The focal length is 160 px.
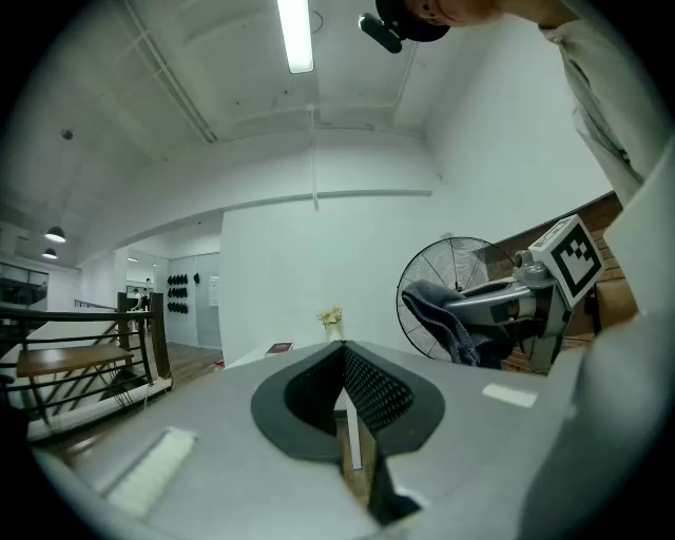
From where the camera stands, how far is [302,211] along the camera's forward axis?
4.718 ft

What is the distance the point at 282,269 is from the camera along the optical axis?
4.389ft

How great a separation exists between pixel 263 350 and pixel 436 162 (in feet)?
8.568

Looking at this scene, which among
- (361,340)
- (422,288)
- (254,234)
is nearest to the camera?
(422,288)

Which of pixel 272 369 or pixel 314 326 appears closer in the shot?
pixel 272 369

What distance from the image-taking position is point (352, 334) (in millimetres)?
1262

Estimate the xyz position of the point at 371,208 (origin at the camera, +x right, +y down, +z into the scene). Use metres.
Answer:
(0.299, -0.575, 1.467)

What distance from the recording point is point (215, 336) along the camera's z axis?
280.7 cm

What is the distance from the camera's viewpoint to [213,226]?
2.898 m

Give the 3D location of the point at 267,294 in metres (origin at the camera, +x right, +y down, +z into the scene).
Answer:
(-0.637, 0.236, 1.296)

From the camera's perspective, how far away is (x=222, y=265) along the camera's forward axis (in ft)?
4.347

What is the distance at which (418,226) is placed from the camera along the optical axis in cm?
145.4

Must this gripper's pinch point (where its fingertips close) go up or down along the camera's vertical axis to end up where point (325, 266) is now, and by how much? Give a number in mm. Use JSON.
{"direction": "up", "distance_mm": 65}

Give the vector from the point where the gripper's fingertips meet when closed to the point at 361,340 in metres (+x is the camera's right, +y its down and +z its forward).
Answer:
(0.163, 0.555, 1.146)

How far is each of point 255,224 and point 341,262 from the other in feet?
2.977

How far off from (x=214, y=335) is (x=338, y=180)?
3879mm

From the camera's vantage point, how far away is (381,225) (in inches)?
56.68

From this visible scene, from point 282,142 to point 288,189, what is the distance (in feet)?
2.409

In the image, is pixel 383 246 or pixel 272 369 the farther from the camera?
pixel 383 246

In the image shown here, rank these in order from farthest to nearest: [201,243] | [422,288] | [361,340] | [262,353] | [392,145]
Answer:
[201,243], [392,145], [361,340], [262,353], [422,288]

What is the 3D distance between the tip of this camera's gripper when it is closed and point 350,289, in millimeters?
1227

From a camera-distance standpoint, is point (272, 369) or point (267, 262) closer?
point (272, 369)

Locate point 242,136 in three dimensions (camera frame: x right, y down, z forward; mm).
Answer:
(-1278, -1700, 1509)

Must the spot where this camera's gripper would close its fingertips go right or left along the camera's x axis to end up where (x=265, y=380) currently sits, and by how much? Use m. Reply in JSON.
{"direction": "left", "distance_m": 0.043}

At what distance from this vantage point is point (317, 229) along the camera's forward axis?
141.0 centimetres

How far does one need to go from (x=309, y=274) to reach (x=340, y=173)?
41.33 inches

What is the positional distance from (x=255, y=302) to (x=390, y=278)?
1203 millimetres
